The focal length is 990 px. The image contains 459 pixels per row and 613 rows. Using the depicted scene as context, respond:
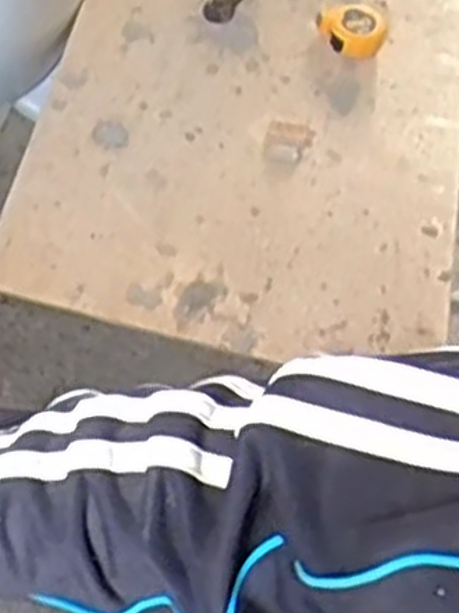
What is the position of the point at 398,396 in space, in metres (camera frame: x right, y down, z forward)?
(0.053, 0.028, 0.318)

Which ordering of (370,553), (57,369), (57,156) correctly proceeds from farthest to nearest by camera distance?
(57,369) > (57,156) > (370,553)

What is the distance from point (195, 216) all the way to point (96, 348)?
0.46 meters

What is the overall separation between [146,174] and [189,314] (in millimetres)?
173

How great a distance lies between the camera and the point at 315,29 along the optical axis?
117.8 centimetres

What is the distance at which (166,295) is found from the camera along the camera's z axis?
98.2cm

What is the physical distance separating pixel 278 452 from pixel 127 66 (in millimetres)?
863

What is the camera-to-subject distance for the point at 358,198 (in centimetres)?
107.2

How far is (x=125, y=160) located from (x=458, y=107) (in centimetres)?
40.6

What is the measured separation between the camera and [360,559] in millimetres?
303

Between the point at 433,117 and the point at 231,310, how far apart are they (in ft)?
1.19

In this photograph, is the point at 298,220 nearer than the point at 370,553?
No

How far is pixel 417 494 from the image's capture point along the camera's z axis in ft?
0.98

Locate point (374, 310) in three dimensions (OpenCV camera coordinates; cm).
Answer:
(14.6, 0.3, 101.5)

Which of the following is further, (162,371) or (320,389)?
(162,371)

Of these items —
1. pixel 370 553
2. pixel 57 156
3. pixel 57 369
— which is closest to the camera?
pixel 370 553

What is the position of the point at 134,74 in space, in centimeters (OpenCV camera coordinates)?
(-10.9, -26.7, 111.0)

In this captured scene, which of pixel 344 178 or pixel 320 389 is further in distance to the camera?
pixel 344 178

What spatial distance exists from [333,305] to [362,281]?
0.04m

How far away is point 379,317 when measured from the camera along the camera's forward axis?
1.01m

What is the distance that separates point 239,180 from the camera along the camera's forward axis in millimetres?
1069

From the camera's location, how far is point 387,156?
43.83 inches

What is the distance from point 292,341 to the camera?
983mm
